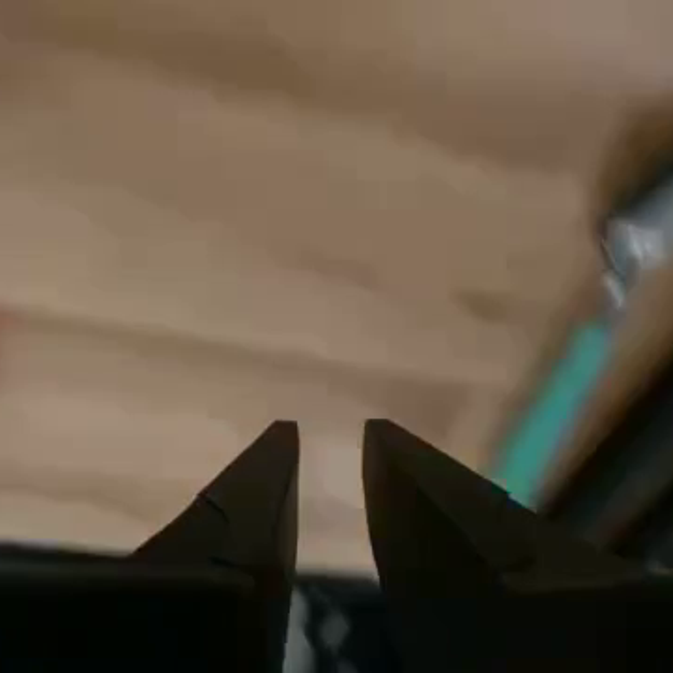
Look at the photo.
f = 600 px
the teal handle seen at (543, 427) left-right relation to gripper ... right
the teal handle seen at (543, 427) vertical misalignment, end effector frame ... 7.9 cm down
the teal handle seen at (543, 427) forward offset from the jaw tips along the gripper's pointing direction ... 15.1 cm
